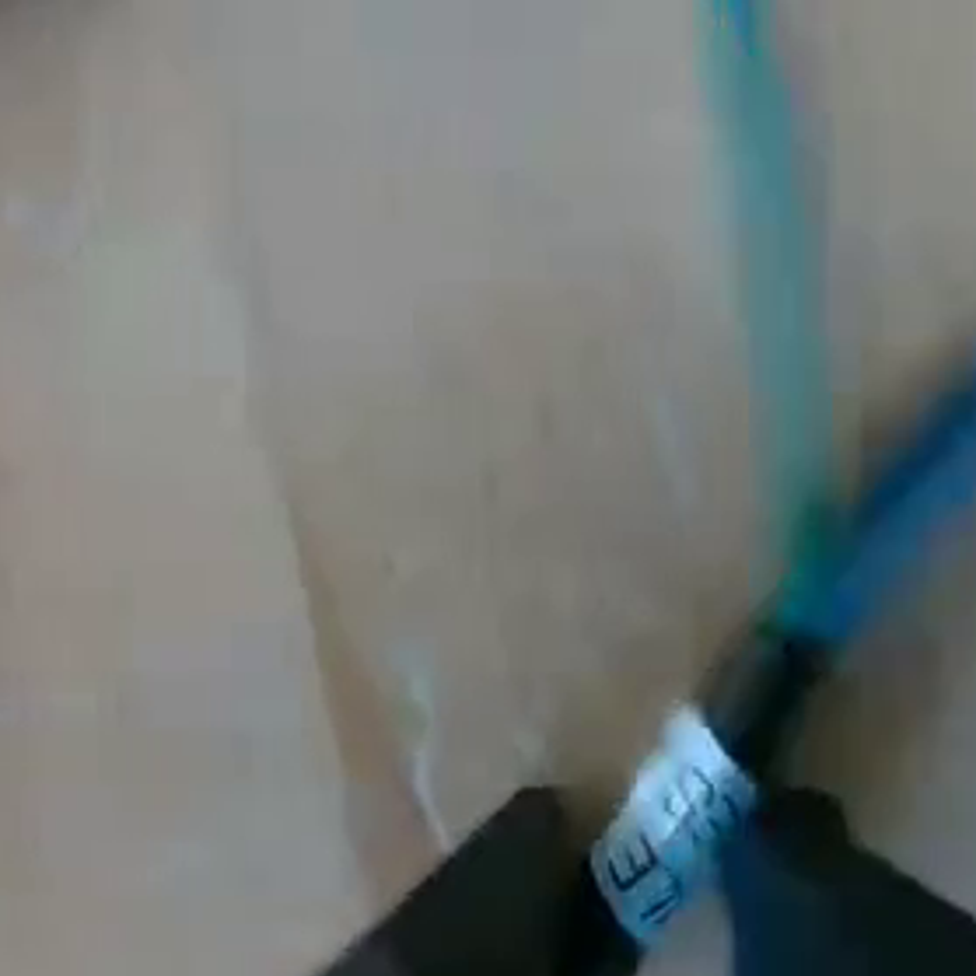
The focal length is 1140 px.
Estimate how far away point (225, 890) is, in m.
0.097
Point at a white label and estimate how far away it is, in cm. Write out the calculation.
Pixel: (690, 799)
Edge pixels: (614, 906), (721, 751)
Apparent size = √((721 - 614)² + (906 - 751)²) = 188 px
True size ≈ 1.5 cm
Depth = focal length · true size / apparent size = 1140 · 1.5 / 188 = 9.1 cm
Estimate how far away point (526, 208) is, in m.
0.084
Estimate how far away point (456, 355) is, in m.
0.087
